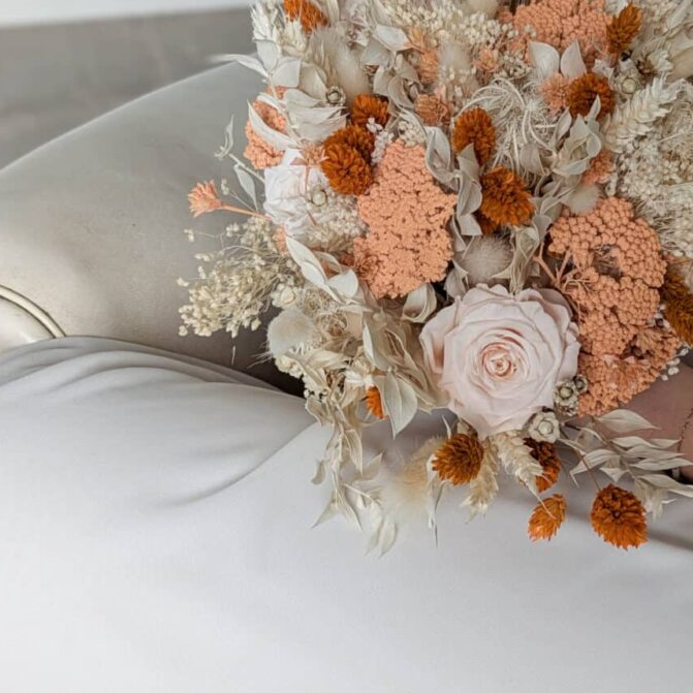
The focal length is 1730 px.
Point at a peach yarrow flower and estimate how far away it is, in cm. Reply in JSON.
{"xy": [403, 225], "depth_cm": 67.3}
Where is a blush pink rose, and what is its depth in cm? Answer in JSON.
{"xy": [501, 353], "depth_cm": 66.9}
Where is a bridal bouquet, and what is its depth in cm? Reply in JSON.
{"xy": [508, 202], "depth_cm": 66.3}
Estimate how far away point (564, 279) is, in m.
0.702
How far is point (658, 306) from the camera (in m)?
0.707
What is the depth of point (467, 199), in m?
0.675
